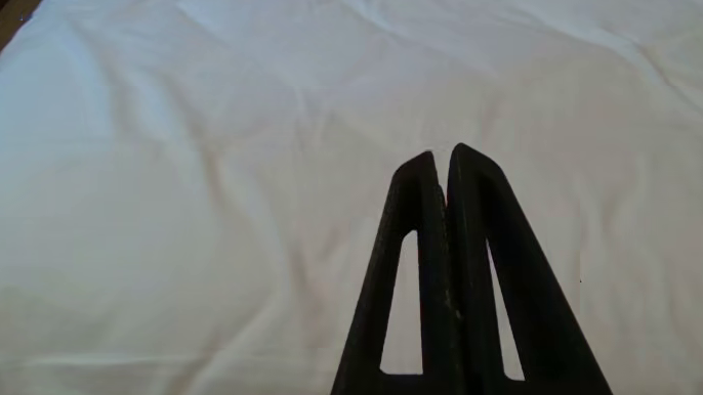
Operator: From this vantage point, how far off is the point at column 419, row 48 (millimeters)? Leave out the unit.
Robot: 520
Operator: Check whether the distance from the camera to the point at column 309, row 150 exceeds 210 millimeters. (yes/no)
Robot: yes
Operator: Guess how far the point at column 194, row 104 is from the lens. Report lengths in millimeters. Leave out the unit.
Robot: 471
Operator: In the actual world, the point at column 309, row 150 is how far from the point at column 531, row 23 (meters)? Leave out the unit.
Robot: 0.236
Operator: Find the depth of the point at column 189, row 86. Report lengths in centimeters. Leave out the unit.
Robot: 48.9
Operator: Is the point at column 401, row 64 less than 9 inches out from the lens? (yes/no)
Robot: no
